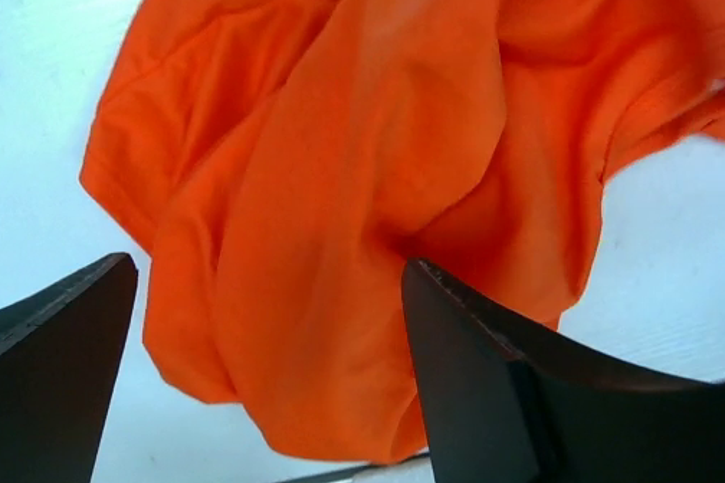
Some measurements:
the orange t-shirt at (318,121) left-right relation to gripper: right
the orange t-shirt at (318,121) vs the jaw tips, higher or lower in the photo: higher
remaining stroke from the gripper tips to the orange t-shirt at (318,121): 8.5 cm
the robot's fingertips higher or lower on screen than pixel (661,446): higher
